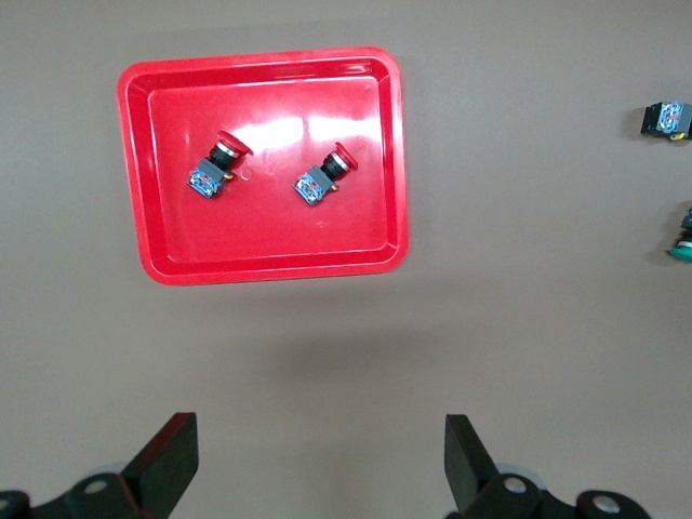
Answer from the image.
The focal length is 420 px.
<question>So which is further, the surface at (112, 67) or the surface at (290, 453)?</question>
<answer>The surface at (290, 453).</answer>
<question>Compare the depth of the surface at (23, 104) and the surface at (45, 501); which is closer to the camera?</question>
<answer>The surface at (23, 104).</answer>
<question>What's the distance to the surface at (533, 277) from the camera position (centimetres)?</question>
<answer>54.9 cm.</answer>
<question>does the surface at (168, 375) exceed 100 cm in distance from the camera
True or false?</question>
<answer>False.</answer>
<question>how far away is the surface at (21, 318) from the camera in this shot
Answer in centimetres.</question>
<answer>55.5 cm.</answer>
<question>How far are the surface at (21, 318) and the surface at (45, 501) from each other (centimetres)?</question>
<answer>27.3 cm.</answer>
